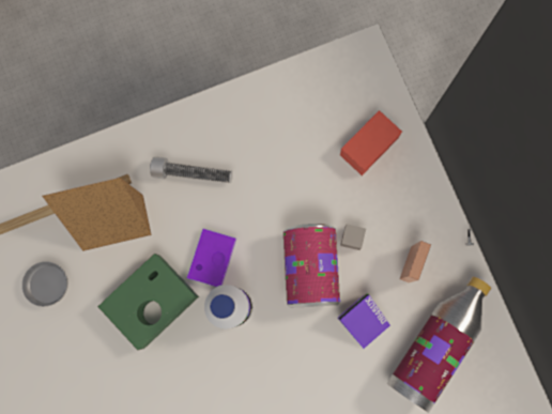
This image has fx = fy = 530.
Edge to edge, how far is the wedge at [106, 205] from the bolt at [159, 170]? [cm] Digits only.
3
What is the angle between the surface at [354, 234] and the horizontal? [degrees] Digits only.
0
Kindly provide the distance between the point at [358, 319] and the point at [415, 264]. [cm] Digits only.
11
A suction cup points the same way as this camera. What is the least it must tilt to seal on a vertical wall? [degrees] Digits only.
79
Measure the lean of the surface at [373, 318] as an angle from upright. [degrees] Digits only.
52
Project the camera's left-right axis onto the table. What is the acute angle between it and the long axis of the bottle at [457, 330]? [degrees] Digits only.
55
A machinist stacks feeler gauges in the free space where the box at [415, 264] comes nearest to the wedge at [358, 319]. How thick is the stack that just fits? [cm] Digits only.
5
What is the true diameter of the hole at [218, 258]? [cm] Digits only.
2
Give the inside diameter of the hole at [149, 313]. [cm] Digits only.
3
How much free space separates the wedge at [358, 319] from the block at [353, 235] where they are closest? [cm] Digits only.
6
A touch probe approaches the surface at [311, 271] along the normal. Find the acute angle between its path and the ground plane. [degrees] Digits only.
89
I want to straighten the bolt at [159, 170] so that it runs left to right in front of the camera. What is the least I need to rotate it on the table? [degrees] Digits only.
8
